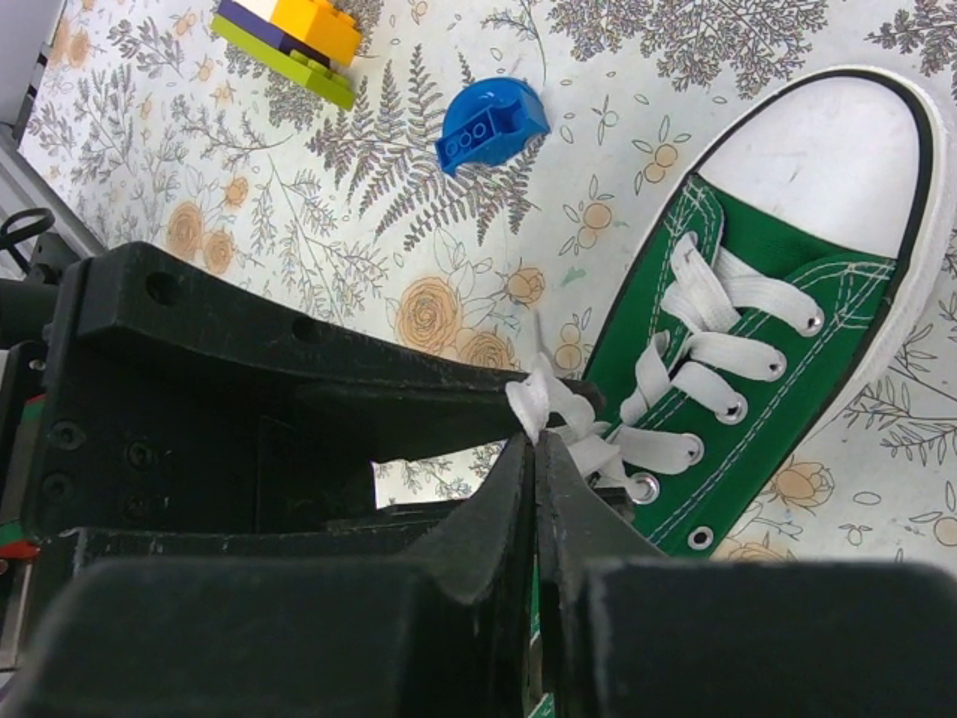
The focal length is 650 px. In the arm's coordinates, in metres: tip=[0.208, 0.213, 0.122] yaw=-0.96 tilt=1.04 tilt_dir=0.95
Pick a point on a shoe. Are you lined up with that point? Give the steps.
Shoe: at (769, 305)
Spot straight below the gripper: (618, 438)
Error right in the image ≈ 0.041 m
Error up in the image ≈ 0.038 m
Image right, in the arm's axes = (cos(yaw), sin(yaw)) = (cos(-0.96), sin(-0.96)) = (0.574, -0.819)
Image up, in the arm's axes = (-sin(yaw), cos(yaw)) = (0.819, 0.574)
Move = error right · image right + error up · image up = 0.041 · (0.574, -0.819) + 0.038 · (0.819, 0.574) = (0.055, -0.012) m
Target = tip + move = (0.208, 0.213) + (0.055, -0.012) = (0.263, 0.201) m
Length of the move = √(0.055² + (-0.012)²) = 0.056 m
Lined up (within 0.02 m)? 0.056 ≥ 0.02, so no
